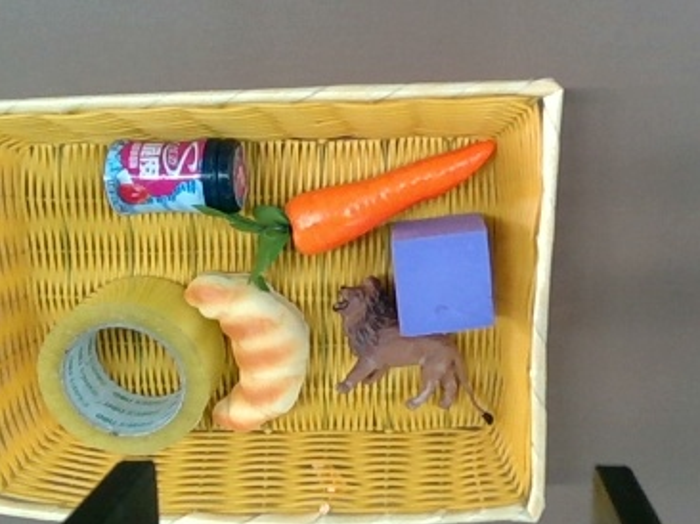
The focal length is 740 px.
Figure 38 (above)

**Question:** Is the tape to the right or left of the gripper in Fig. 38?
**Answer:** Left

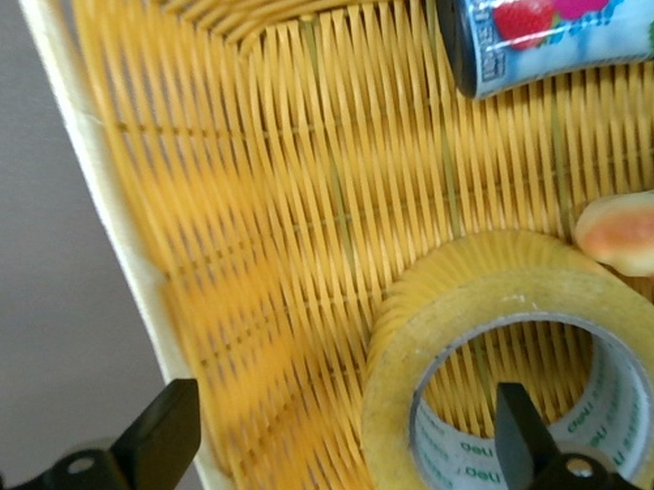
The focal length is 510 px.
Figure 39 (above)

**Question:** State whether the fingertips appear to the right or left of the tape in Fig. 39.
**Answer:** Left

